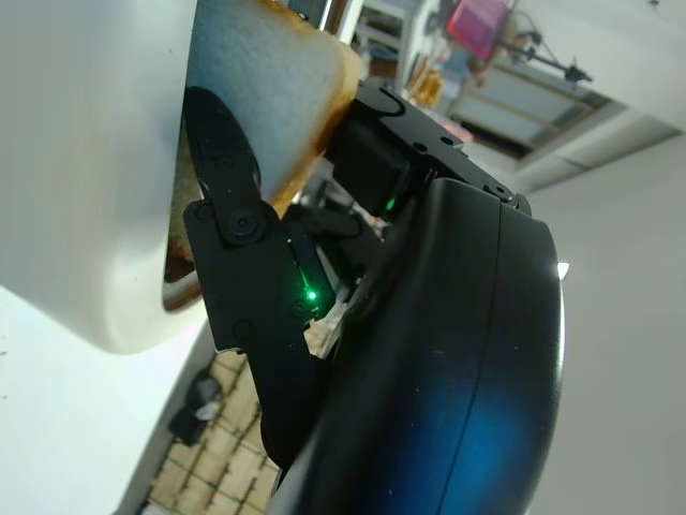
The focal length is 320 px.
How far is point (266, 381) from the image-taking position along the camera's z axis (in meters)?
0.067

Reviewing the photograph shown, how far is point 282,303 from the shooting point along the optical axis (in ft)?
0.239

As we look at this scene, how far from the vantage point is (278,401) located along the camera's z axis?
2.59 inches
